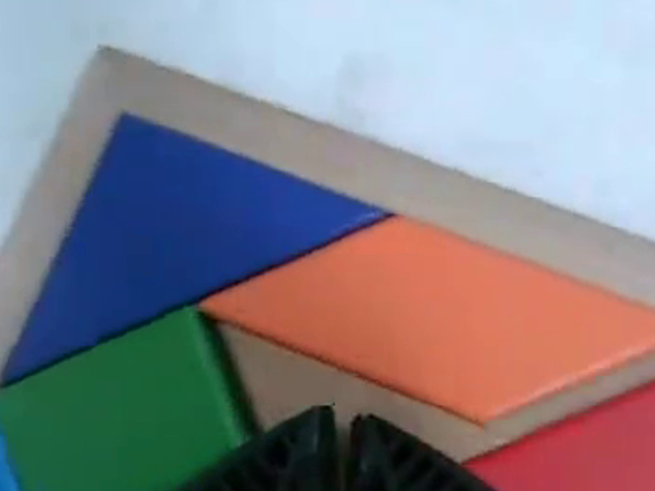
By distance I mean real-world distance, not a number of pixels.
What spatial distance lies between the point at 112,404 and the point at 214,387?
0.63 inches

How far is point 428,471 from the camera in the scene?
0.112 meters

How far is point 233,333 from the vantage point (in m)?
0.134

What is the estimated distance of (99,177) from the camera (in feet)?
0.447

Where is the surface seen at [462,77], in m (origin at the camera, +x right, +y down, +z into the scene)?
(0.022, -0.027, 0.138)

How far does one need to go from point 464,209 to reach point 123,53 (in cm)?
6.0

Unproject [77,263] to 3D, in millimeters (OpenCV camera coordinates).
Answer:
(-39, 3, 134)

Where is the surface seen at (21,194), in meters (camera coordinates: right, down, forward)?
(-0.051, -0.008, 0.146)

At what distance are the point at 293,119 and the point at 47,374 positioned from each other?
0.055 metres

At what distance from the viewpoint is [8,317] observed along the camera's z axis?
13.6 cm

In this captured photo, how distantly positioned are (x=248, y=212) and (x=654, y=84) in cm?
6.7

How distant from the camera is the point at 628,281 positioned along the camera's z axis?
12.0 cm

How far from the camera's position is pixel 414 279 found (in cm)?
12.5

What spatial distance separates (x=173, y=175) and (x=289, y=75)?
0.026 meters

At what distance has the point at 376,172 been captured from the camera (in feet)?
0.422

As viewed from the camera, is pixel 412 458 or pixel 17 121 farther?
pixel 17 121

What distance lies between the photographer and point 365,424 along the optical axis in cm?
12.2

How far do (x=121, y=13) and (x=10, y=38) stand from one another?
0.066ft

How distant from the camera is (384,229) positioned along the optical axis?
0.127 meters

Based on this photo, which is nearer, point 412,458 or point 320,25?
point 412,458
